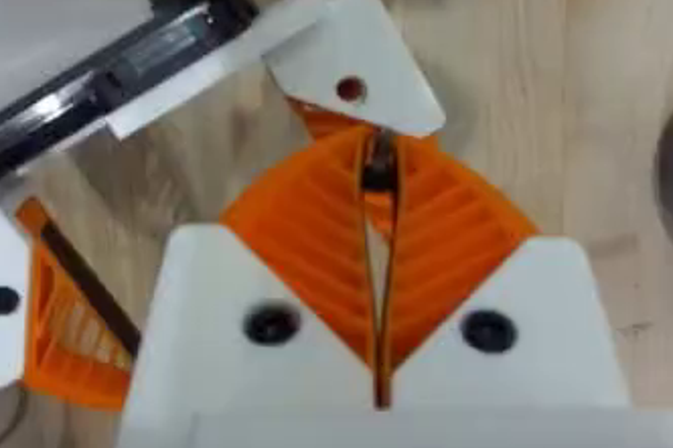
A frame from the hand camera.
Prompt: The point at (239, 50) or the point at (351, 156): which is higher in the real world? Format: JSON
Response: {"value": "point at (351, 156)"}

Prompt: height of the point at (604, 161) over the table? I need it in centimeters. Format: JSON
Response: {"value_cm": 0.0}

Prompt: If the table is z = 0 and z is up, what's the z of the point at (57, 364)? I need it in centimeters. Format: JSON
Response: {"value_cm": 17.2}

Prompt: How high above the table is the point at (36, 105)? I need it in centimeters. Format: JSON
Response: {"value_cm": 19.4}

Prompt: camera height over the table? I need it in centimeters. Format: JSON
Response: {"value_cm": 40.1}

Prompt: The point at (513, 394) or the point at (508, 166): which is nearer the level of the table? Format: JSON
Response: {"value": "point at (508, 166)"}

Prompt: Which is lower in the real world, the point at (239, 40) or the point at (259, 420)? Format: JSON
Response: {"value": "point at (239, 40)"}

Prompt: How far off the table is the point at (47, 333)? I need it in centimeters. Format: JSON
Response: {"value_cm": 17.2}

